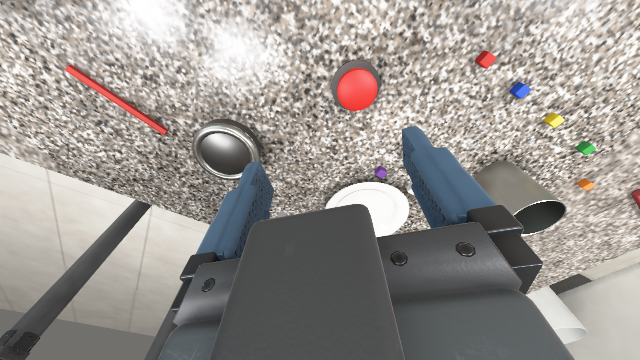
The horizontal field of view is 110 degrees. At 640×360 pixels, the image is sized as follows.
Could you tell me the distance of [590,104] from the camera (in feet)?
1.16

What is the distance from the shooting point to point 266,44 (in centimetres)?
30.9

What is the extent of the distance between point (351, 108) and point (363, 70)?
0.05 meters

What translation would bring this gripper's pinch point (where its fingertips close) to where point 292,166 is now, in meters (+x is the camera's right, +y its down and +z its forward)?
(-0.060, -0.013, 0.274)

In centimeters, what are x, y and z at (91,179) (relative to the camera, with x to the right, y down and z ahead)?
(-45.7, -0.1, 45.5)

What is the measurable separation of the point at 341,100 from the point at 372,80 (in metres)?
0.05

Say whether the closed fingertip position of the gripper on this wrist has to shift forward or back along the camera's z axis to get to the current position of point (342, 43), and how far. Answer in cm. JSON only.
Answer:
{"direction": "forward", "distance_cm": 15.0}

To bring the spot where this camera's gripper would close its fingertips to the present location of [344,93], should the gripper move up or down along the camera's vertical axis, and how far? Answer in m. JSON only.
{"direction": "up", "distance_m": 0.109}

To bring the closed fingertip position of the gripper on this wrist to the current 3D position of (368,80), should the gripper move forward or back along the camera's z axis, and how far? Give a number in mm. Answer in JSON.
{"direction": "forward", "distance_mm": 150}

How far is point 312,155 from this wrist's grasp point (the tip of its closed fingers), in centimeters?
26.2

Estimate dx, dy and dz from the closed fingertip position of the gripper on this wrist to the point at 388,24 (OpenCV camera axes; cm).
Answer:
(8.0, -18.9, 13.7)

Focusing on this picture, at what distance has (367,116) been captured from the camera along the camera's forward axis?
1.214 feet

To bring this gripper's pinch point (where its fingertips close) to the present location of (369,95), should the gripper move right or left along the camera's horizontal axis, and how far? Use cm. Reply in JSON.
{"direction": "right", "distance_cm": 6.2}

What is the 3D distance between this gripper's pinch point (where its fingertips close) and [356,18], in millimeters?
238

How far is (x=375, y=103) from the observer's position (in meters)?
0.36

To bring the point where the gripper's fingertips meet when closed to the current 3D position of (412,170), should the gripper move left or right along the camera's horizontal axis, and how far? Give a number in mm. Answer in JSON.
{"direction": "right", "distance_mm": 46}

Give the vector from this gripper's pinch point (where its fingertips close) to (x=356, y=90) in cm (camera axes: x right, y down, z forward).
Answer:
(4.3, -11.2, 15.9)

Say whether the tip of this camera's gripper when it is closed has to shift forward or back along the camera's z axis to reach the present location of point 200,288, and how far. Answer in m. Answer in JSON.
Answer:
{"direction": "back", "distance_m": 0.083}

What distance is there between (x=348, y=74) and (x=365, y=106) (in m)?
0.05

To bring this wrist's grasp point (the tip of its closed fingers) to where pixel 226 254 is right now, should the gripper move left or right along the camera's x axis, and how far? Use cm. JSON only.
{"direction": "left", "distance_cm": 4.9}
